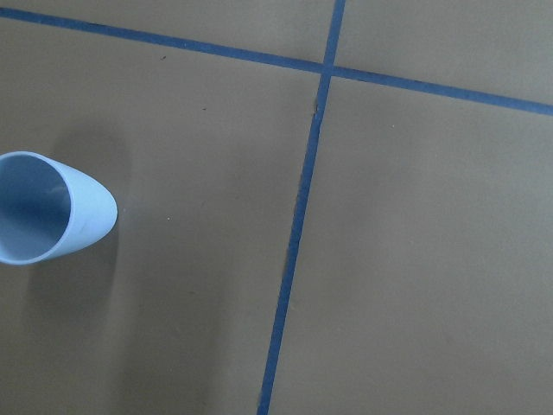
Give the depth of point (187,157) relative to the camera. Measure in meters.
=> 0.385
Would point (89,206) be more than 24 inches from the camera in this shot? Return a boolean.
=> False
